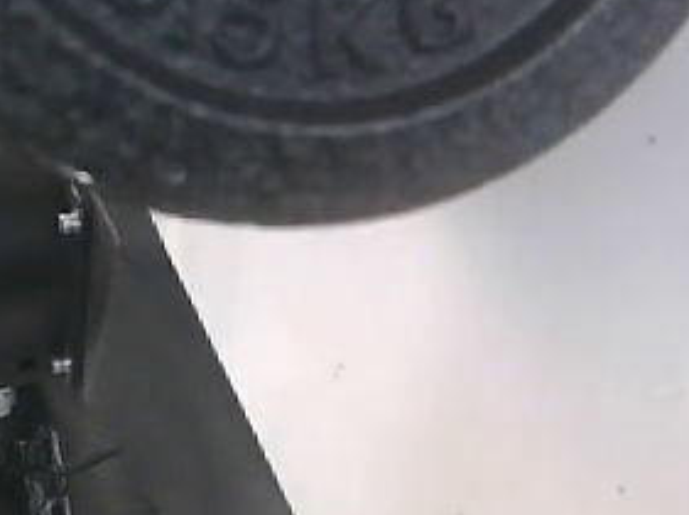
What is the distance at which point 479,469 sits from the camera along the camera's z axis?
0.730ft

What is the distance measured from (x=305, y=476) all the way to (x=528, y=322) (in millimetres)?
111

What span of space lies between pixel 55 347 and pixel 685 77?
1.128 feet

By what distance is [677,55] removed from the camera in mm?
167

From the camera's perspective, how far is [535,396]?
204mm

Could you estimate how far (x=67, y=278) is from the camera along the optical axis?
0.452 m

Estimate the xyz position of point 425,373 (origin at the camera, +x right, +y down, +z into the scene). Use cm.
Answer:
(1.6, 2.3, 23.8)

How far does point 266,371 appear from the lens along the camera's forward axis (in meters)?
0.315

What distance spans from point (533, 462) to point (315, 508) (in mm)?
100

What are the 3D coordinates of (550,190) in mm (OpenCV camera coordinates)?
(33, -11, 196)

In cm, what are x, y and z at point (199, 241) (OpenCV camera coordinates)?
(-4.2, -0.5, 35.2)

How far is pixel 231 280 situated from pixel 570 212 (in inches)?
6.17

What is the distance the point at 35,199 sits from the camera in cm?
44.5

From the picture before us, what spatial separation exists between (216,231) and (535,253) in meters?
0.153

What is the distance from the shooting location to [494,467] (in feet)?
0.716

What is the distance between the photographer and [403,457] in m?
0.250

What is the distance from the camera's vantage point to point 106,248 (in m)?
0.439

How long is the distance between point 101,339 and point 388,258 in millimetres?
239
